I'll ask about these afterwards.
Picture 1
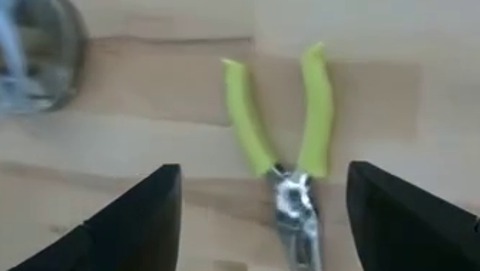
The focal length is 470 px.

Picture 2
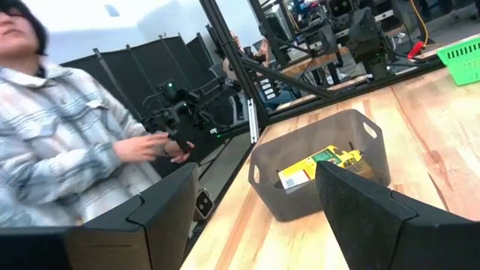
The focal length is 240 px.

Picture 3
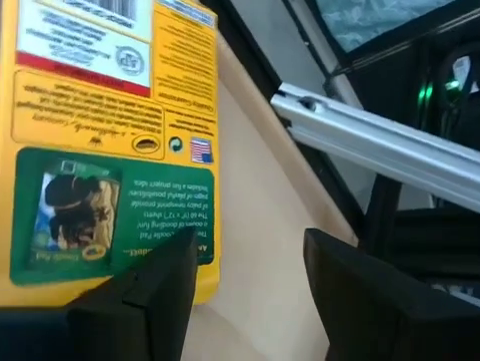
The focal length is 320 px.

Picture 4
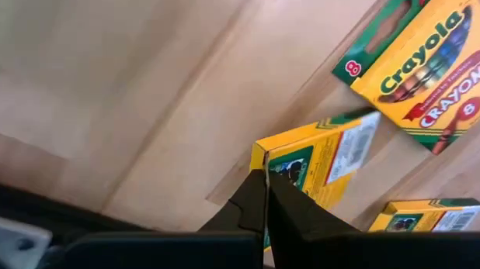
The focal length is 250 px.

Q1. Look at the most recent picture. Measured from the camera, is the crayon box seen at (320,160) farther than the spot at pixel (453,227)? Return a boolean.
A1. false

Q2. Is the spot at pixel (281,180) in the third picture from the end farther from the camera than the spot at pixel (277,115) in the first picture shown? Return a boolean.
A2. true

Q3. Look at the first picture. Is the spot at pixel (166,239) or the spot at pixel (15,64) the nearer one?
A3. spot at pixel (166,239)

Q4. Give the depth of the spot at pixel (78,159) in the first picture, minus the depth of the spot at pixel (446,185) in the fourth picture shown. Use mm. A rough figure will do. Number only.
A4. 130

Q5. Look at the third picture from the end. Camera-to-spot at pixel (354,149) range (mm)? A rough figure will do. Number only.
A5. 409

